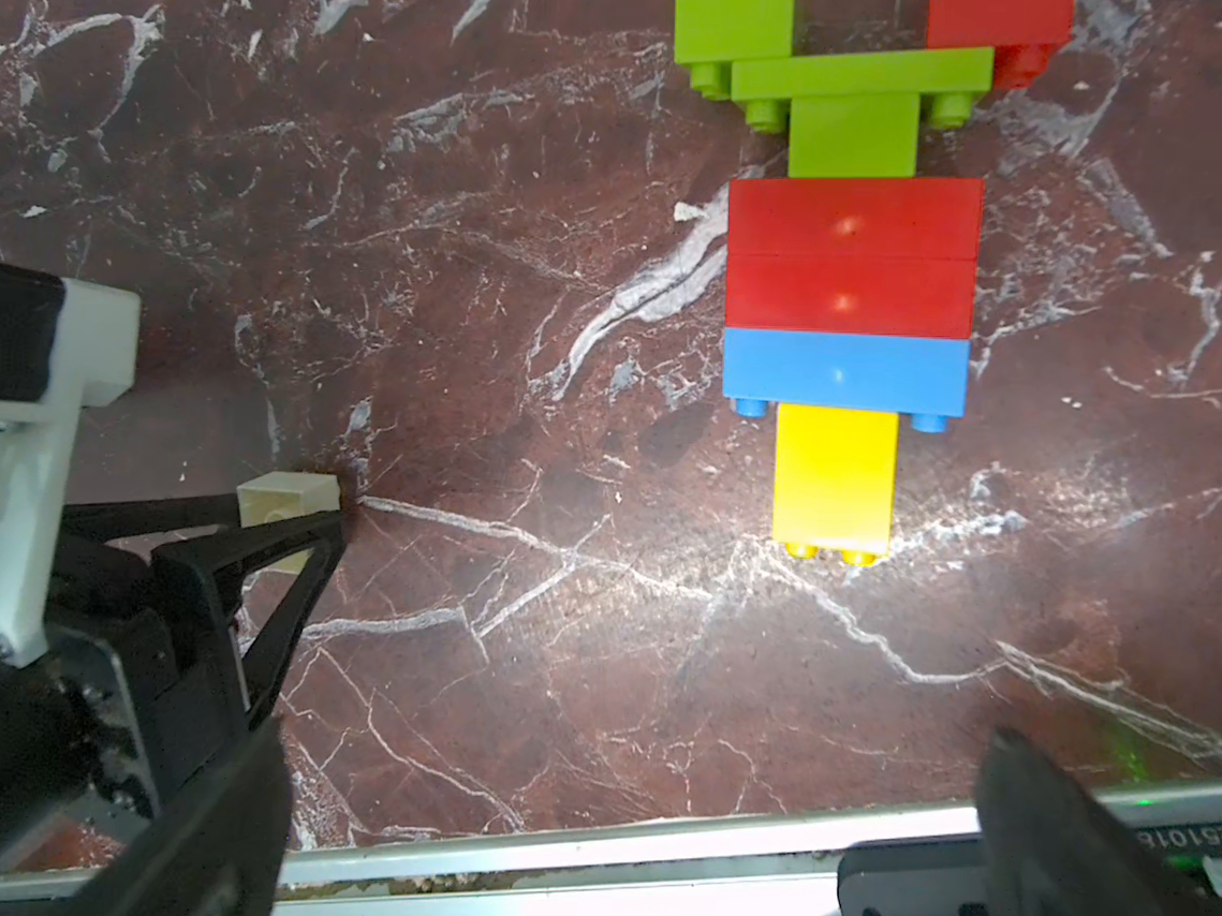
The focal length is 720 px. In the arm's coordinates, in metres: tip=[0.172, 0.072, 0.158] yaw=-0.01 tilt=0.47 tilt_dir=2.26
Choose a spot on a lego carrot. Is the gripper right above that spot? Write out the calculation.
Lego carrot: at (848, 279)
Spot straight below the gripper: (774, 467)
Error right in the image ~ 0.021 m
Error up in the image ~ 0.058 m
Image right, in the arm's axes = (cos(yaw), sin(yaw)) = (cos(-0.01), sin(-0.01)) = (1.000, -0.010)
Image up, in the arm's axes = (-sin(yaw), cos(yaw)) = (0.010, 1.000)
Move = error right * image right + error up * image up = 0.021 * (1.000, -0.010) + 0.058 * (0.010, 1.000) = (0.022, 0.058) m
Goal = tip + move = (0.172, 0.072) + (0.022, 0.058) = (0.194, 0.130) m
Length of the move = sqrt(0.022**2 + 0.058**2) = 0.062 m
Lined up (within 0.02 m)? 0.062 >= 0.02, so no
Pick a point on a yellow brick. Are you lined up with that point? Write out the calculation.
Yellow brick: at (835, 479)
Spot straight below the gripper: (774, 467)
Error right in the image ~ 0.020 m
Error up in the image ~ 0.006 m
Image right, in the arm's axes = (cos(yaw), sin(yaw)) = (cos(-0.01), sin(-0.01)) = (1.000, -0.010)
Image up, in the arm's axes = (-sin(yaw), cos(yaw)) = (0.010, 1.000)
Move = error right * image right + error up * image up = 0.020 * (1.000, -0.010) + 0.006 * (0.010, 1.000) = (0.020, 0.006) m
Goal = tip + move = (0.172, 0.072) + (0.020, 0.006) = (0.192, 0.078) m
Length of the move = sqrt(0.020**2 + 0.006**2) = 0.021 m
Lined up (within 0.02 m)? 0.021 >= 0.02, so no
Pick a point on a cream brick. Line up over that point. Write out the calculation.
Cream brick: at (283, 498)
Spot straight below the gripper: (774, 467)
Error right in the image ~ -0.185 m
Error up in the image ~ -0.024 m
Image right, in the arm's axes = (cos(yaw), sin(yaw)) = (cos(-0.01), sin(-0.01)) = (1.000, -0.010)
Image up, in the arm's axes = (-sin(yaw), cos(yaw)) = (0.010, 1.000)
Move = error right * image right + error up * image up = -0.185 * (1.000, -0.010) + (-0.024) * (0.010, 1.000) = (-0.185, -0.022) m
Goal = tip + move = (0.172, 0.072) + (-0.185, -0.022) = (-0.013, 0.050) m
Length of the move = sqrt((-0.185)**2 + (-0.022)**2) = 0.186 m
Already lined up (within 0.02 m)? 0.186 >= 0.02, so no
